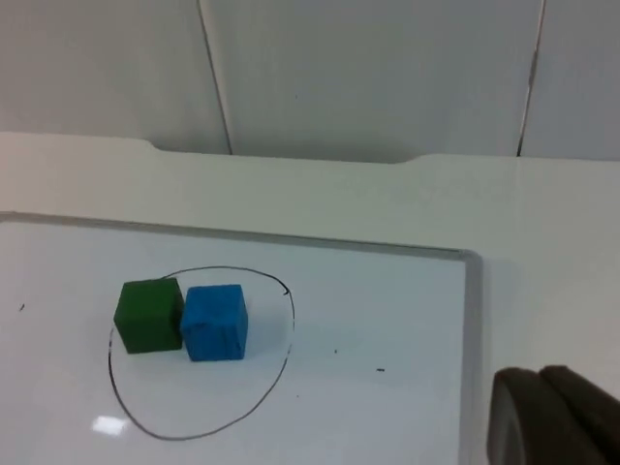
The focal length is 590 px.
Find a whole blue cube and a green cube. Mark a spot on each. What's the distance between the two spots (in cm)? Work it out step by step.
Whole blue cube: at (214, 320), depth ≈ 50.3 cm
Green cube: at (149, 309), depth ≈ 52.0 cm
Difference across the image ≈ 6.0 cm
Depth difference = 52.0 − 50.3 = 1.7 cm
Total distance = √(difference across the image² + depth difference²) = √(6.0² + 1.7²) = 6.2 cm
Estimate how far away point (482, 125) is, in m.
0.749
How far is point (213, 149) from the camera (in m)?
0.869
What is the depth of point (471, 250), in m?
0.622
